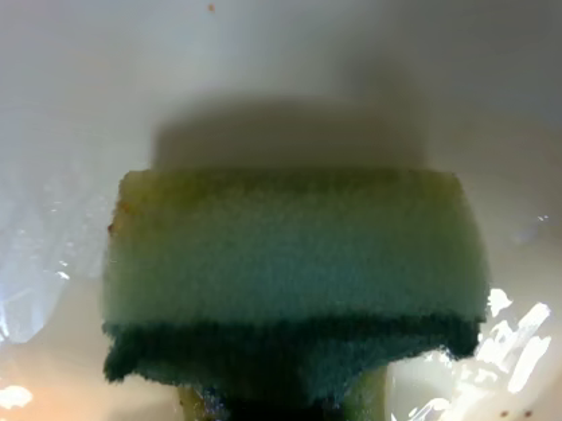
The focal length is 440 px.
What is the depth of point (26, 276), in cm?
8.4
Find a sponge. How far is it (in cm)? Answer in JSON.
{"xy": [293, 276], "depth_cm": 7.0}
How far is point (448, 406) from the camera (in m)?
0.111
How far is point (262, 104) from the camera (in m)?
0.075
